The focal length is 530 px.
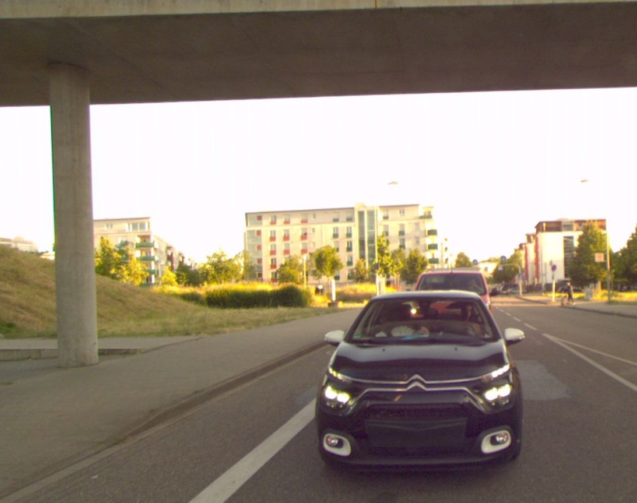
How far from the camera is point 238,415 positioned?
732 cm

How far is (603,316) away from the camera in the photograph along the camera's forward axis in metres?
22.4

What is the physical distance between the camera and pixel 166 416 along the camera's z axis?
711 cm

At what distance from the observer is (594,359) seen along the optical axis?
31.9 feet

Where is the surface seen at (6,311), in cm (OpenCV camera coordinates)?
(-927, 203, 2023)

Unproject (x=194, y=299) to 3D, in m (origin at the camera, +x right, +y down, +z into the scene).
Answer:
(-7.35, 3.28, 38.58)

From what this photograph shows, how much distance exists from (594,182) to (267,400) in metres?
32.6

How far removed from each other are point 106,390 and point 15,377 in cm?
312

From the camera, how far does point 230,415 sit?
733cm

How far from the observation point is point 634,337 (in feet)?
44.1

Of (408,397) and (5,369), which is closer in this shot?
(408,397)

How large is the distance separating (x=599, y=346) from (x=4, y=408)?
11368 millimetres

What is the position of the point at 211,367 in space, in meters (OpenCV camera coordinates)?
(-1.84, 2.25, 11.05)

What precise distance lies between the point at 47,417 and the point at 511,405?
238 inches

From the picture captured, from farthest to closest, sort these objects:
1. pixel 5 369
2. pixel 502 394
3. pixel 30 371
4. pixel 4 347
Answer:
pixel 4 347 → pixel 5 369 → pixel 30 371 → pixel 502 394

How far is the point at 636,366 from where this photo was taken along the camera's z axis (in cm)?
864

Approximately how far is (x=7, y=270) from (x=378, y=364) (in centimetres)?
2433

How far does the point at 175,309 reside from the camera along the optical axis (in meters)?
31.0

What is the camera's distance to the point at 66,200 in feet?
37.1

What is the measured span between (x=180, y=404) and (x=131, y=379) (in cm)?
263

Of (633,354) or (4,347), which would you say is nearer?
(633,354)

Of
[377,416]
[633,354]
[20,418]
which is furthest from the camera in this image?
[633,354]

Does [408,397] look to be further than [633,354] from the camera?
No
